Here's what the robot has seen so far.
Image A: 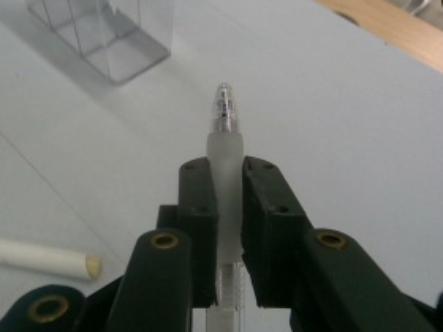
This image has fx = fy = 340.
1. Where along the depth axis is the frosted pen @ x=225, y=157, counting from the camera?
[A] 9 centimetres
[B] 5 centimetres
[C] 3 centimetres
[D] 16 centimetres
[A]
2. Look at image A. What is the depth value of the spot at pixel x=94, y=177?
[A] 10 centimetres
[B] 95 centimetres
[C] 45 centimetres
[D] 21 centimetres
[D]
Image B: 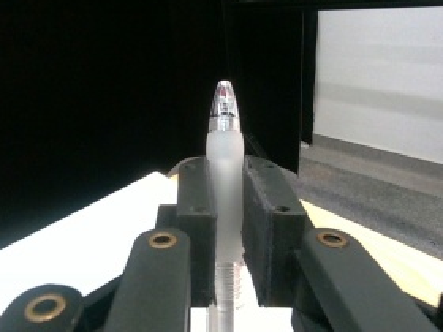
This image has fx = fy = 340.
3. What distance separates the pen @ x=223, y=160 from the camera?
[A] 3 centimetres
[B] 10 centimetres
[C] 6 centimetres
[B]
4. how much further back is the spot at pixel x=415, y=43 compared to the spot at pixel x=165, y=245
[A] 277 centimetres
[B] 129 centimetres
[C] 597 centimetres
[B]
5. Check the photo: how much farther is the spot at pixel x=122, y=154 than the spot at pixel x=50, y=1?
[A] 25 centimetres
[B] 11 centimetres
[A]
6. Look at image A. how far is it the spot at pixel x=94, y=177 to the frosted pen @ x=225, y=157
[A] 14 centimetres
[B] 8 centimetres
[A]
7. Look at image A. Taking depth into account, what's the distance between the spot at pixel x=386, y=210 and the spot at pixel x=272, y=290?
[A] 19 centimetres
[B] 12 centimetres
[A]
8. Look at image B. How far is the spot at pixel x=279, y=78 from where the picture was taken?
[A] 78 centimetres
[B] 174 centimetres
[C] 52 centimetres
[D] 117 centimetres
[D]
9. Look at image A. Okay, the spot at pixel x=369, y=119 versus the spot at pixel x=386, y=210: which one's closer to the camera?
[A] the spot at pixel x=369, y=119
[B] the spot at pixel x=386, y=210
[B]
